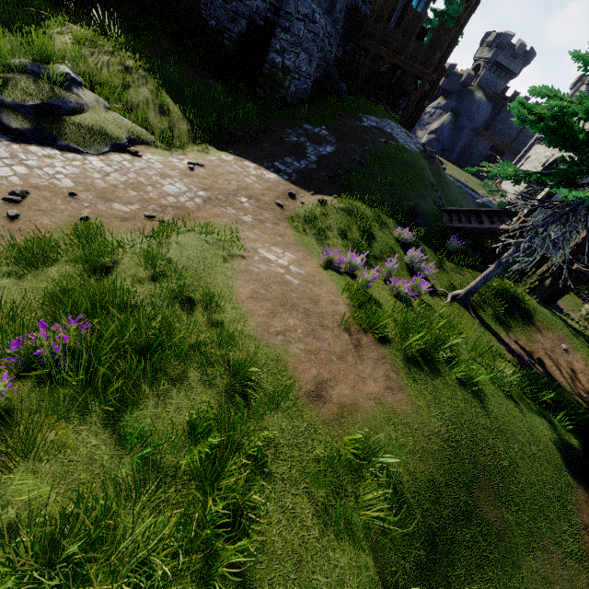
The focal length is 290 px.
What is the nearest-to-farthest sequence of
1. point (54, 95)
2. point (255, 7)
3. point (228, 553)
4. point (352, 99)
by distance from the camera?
point (228, 553) < point (54, 95) < point (255, 7) < point (352, 99)

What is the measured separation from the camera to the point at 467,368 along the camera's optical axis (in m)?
5.97

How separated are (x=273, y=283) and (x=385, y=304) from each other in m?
2.88

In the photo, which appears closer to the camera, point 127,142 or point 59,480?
point 59,480

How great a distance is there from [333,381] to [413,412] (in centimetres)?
144

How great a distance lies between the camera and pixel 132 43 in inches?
526

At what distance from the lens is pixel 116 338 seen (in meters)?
3.33

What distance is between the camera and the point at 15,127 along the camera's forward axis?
7.36m

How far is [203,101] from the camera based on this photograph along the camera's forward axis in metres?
12.8

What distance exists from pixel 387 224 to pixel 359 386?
737 cm

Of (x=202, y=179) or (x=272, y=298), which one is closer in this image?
(x=272, y=298)

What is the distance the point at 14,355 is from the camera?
320 cm

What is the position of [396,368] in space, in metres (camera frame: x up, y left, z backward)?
(-1.32, -1.82, -5.27)

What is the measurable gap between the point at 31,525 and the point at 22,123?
31.2ft

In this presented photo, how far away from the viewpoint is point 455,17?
3175cm

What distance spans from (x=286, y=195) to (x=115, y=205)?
17.9 ft

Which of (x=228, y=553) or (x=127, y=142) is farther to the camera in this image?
(x=127, y=142)

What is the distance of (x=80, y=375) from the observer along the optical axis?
311 cm

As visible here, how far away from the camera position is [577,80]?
148 ft

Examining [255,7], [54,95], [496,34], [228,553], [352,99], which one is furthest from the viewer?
[496,34]

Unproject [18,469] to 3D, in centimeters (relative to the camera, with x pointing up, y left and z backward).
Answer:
(-147, 232, -247)

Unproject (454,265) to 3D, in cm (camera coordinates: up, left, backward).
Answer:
(102, -561, -1034)

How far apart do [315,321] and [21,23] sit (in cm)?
1647
